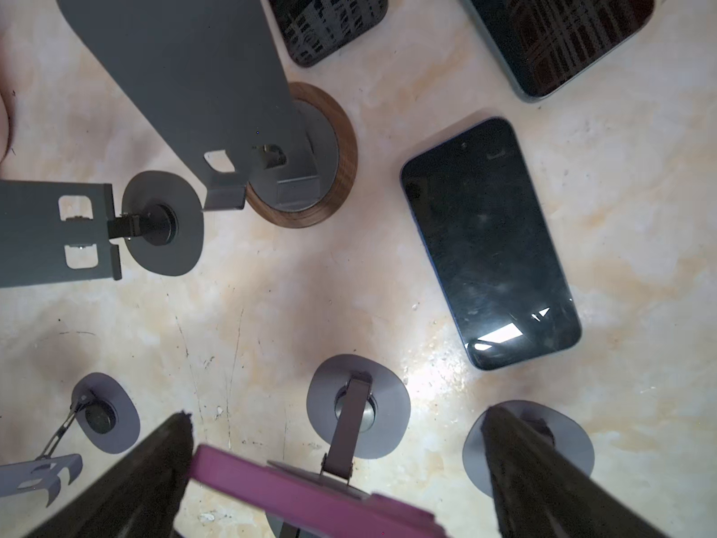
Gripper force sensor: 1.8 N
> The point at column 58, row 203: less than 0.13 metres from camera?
No.
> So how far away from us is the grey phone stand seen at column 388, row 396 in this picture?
Approximately 0.239 metres.
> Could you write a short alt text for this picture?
A robot gripper's view of a marbled surface with dark phones and several grey metal stands with rounded bases.
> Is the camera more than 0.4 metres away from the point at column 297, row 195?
No.
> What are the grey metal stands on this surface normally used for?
They are normally used to prop up a phone or small tablet so its screen is easy to see.
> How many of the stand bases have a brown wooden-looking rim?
Just one
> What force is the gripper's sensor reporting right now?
1.8 N
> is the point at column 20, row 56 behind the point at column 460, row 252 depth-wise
Yes.
